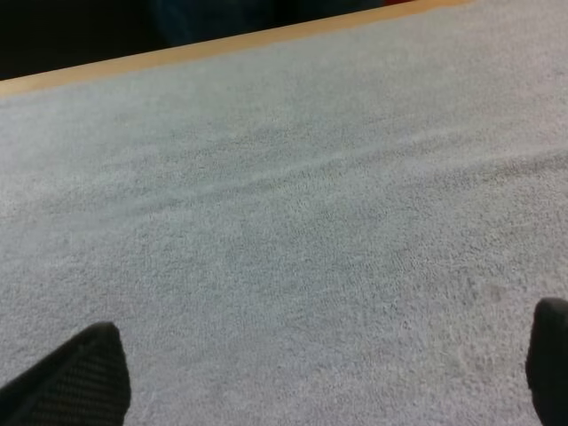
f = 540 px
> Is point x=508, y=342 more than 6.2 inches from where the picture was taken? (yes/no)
yes
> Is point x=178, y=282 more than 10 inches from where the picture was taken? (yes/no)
yes
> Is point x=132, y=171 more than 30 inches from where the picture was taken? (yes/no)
no
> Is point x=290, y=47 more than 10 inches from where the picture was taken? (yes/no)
yes
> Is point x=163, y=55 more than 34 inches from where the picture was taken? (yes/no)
no
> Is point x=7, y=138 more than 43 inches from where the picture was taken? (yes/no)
no
